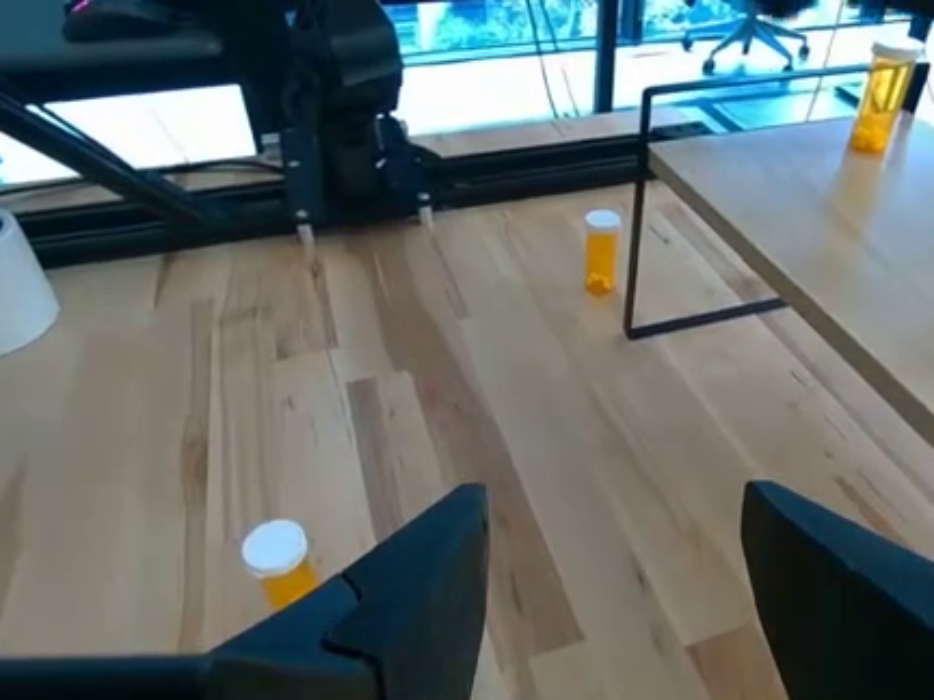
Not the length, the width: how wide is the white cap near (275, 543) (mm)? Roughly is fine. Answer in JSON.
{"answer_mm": 27}
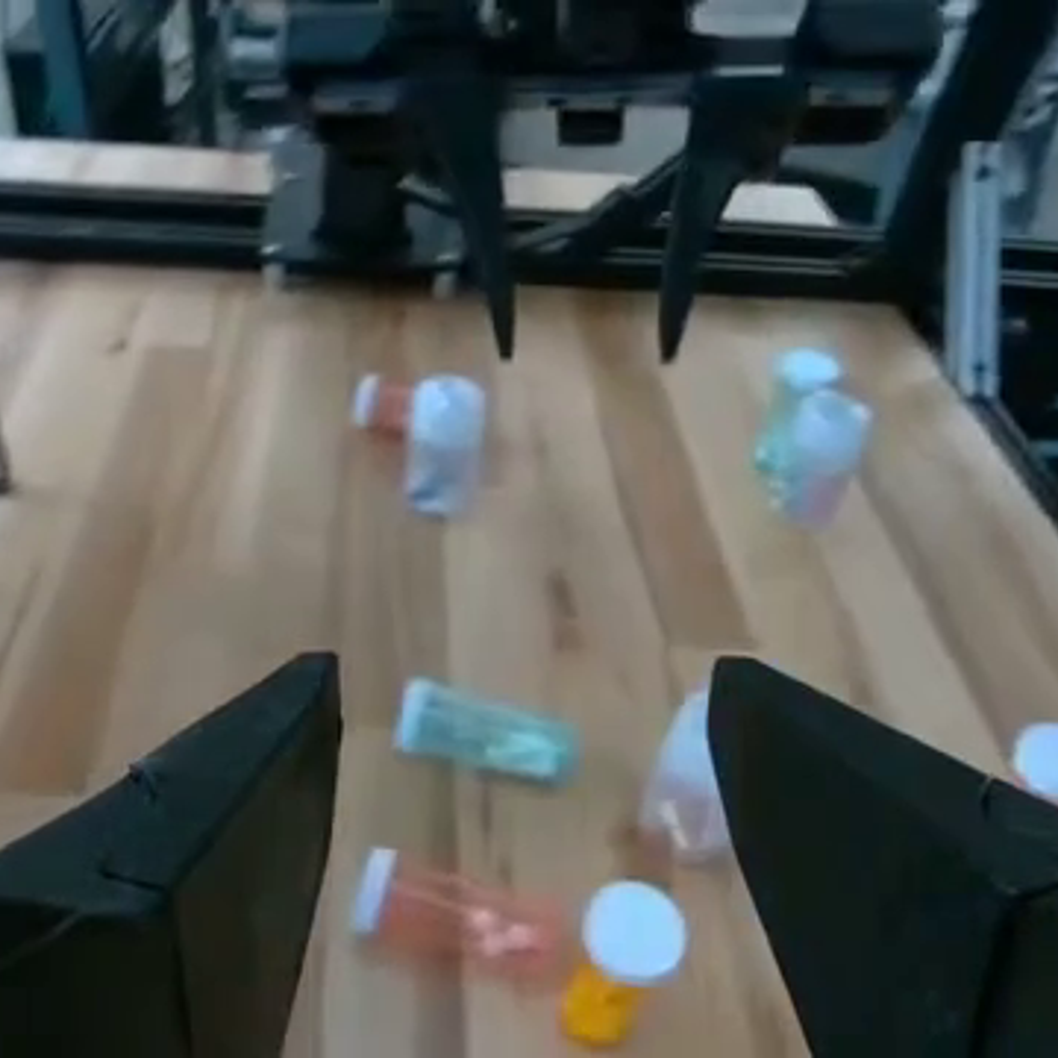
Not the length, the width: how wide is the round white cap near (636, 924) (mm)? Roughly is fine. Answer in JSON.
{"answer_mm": 27}
